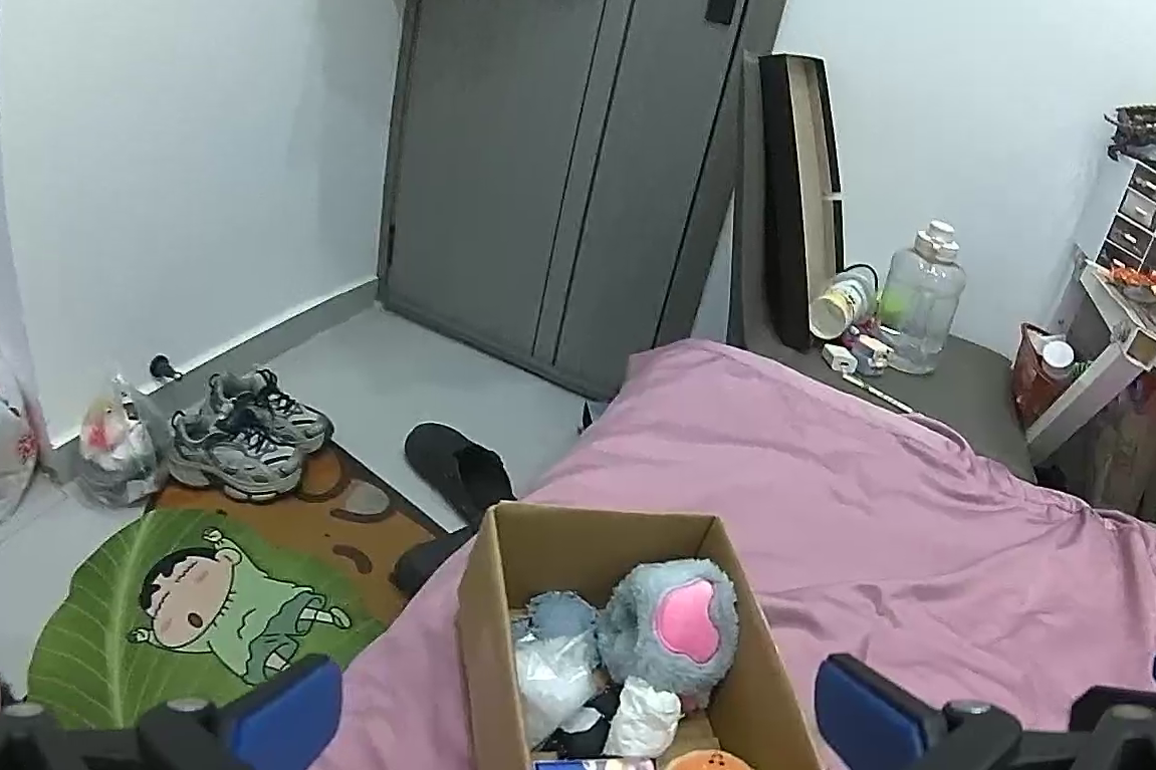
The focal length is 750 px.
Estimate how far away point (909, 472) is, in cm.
73.7
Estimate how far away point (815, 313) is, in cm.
103.9
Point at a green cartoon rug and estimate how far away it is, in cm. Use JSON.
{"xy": [189, 618], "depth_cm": 98.3}
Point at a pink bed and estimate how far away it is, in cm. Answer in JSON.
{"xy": [942, 538], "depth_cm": 66.9}
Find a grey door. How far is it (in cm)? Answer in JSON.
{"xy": [570, 116], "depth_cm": 136.8}
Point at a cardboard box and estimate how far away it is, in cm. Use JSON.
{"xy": [490, 618], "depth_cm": 41.6}
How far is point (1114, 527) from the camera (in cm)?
72.5
